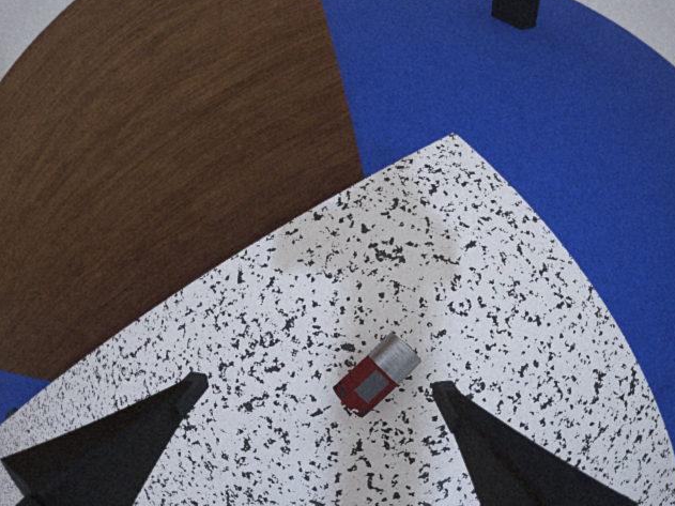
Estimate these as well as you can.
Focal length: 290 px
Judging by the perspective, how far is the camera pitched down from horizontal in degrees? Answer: approx. 63 deg
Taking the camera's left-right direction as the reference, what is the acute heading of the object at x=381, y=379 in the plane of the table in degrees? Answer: approx. 43 deg
